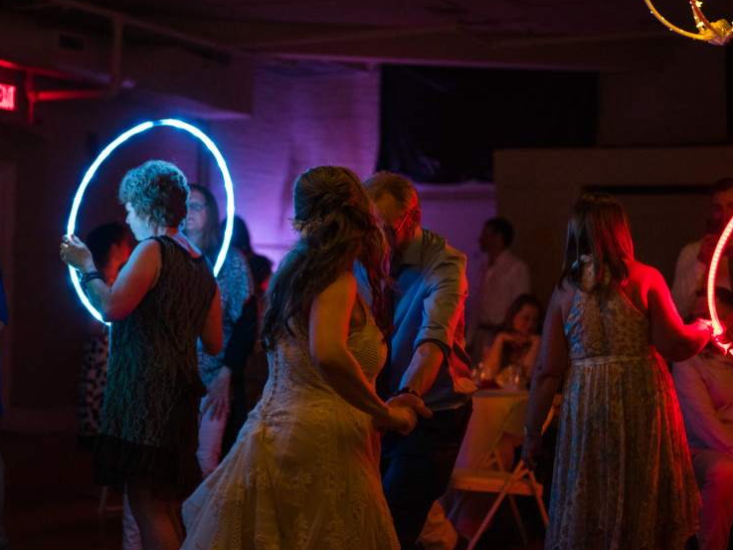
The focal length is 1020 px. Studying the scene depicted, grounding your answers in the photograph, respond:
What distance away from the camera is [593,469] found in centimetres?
373

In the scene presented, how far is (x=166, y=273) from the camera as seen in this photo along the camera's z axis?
359 cm

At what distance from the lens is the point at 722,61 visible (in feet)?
30.5

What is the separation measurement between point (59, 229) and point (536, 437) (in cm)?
592

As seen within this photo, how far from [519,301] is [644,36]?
359 cm

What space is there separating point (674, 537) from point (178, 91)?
21.2 ft

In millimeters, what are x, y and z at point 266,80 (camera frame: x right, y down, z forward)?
(-1073, -2082, 10833)

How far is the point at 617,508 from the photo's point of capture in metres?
3.64

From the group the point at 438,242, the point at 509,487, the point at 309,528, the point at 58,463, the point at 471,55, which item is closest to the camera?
the point at 309,528

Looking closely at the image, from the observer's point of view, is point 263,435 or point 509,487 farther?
point 509,487

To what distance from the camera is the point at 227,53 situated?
381 inches

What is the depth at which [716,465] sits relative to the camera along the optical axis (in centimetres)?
475

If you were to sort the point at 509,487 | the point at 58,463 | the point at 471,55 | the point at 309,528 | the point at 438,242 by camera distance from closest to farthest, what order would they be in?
the point at 309,528 < the point at 438,242 < the point at 509,487 < the point at 58,463 < the point at 471,55

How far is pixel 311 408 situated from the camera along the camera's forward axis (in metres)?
2.61

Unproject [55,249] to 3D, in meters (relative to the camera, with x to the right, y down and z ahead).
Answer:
(-2.72, -0.23, 8.80)

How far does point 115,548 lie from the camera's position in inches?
207

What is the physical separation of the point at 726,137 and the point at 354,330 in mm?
7319

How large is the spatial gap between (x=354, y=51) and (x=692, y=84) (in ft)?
10.3

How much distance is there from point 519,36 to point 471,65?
0.50m

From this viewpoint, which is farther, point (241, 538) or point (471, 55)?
point (471, 55)

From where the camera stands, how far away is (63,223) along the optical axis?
8703 millimetres

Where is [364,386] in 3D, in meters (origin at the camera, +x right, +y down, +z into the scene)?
(-0.01, 0.28, 2.56)

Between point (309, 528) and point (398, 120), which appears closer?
point (309, 528)
